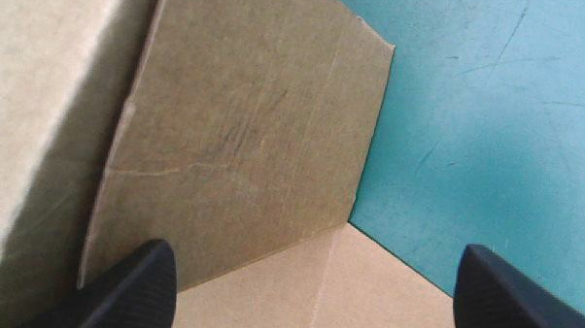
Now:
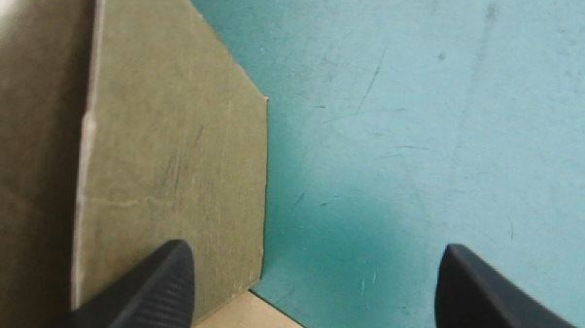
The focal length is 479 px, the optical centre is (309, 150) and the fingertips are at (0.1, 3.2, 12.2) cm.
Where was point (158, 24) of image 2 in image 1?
[243, 0]
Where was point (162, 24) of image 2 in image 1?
out of view
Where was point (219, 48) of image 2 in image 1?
[331, 6]
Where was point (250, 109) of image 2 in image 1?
[364, 63]
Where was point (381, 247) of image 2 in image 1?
[515, 212]
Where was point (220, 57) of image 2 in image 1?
[329, 16]
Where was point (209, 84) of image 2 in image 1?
[306, 48]
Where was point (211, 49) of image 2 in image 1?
[318, 10]
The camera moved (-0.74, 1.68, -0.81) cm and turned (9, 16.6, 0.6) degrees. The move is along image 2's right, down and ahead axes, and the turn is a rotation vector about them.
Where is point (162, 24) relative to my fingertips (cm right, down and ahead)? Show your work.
Match in image 1: out of view, so can't triangulate
Depth ≈ 12.8 cm
Right of the camera = (x − centre x) × depth ÷ focal length = (162 − 309) × 12.8 ÷ 479 = -3.9 cm
Down from the camera = (y − centre y) × depth ÷ focal length = (24 − 150) × 12.8 ÷ 479 = -3.4 cm
Offset = (right, down, depth) − fingertips = (-3.9, -3.4, 12.8) − (0.1, 3.2, 12.2) = (-4.0, -6.6, 0.6) cm
Between the fingers? no
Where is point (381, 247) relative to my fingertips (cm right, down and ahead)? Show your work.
Match in image 1: (515, 212)
Lens distortion: small
Without the rotation = (515, 212) rotated by (-9, -16.6, -0.6) degrees = (370, 282)
Shift in y = 282 − 247 = 35 px
Pixels from centre = 282 − 150 = 132 px
Depth = (focal length × move down − pixels from centre × move ahead) ÷ shift = (479 × 1.68 − 132 × (-0.81)) ÷ 35 = (804.72 − (-106.92)) ÷ 35 = 911.64 ÷ 35 = 26.0 cm
Right of the camera = (x − centre x) × depth ÷ focal length = (381 − 309) × 26.0 ÷ 479 = 3.9 cm
Down from the camera = (y − centre y) × depth ÷ focal length = (247 − 150) × 26.0 ÷ 479 = 5.3 cm
Offset = (right, down, depth) − fingertips = (3.9, 5.3, 26.0) − (0.1, 3.2, 12.2) = (3.8, 2.1, 13.8) cm
Between the fingers? no
